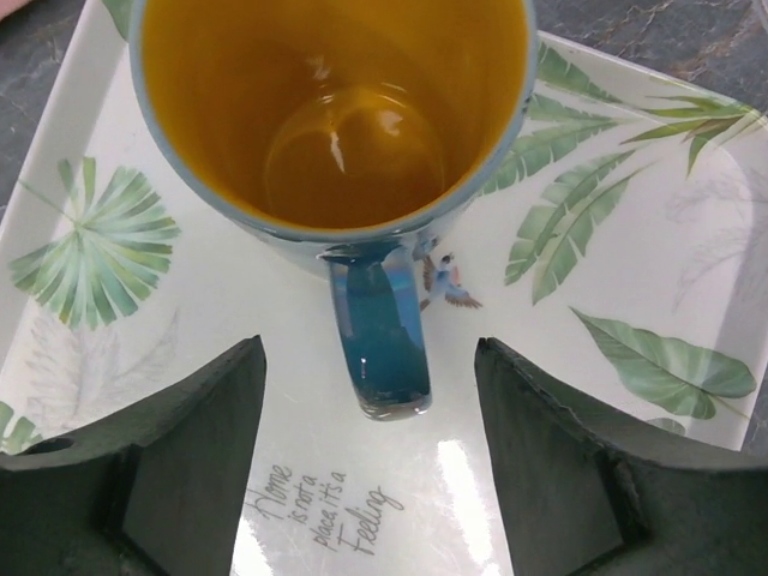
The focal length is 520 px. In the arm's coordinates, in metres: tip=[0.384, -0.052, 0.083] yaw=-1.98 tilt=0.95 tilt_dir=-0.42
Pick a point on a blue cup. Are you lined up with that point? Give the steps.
Blue cup: at (495, 99)
Going straight down, the gripper lands at: (368, 347)
Gap right in the picture ~ 0.032 m
Gap up in the picture ~ 0.063 m
Picture right, in the arm's axes = (cos(yaw), sin(yaw)) = (cos(-1.98), sin(-1.98)) = (-0.398, -0.917)
Picture up, in the arm's axes = (-sin(yaw), cos(yaw)) = (0.917, -0.398)
Move = gap right * picture right + gap up * picture up = 0.032 * (-0.398, -0.917) + 0.063 * (0.917, -0.398) = (0.045, -0.054) m
Goal = tip + move = (0.384, -0.052) + (0.045, -0.054) = (0.429, -0.106) m
Length of the move = sqrt(0.045**2 + (-0.054)**2) = 0.070 m
Lined up (within 0.02 m)? 0.070 >= 0.02, so no
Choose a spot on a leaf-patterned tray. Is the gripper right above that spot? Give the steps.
Leaf-patterned tray: at (622, 249)
Going straight down, the gripper lands at: (368, 347)
Gap right in the picture ~ 0.108 m
Gap up in the picture ~ 0.038 m
Picture right, in the arm's axes = (cos(yaw), sin(yaw)) = (cos(-1.98), sin(-1.98)) = (-0.398, -0.917)
Picture up, in the arm's axes = (-sin(yaw), cos(yaw)) = (0.917, -0.398)
Move = gap right * picture right + gap up * picture up = 0.108 * (-0.398, -0.917) + 0.038 * (0.917, -0.398) = (-0.008, -0.114) m
Goal = tip + move = (0.384, -0.052) + (-0.008, -0.114) = (0.376, -0.166) m
Length of the move = sqrt((-0.008)**2 + (-0.114)**2) = 0.114 m
Lined up (within 0.02 m)? 0.114 >= 0.02, so no
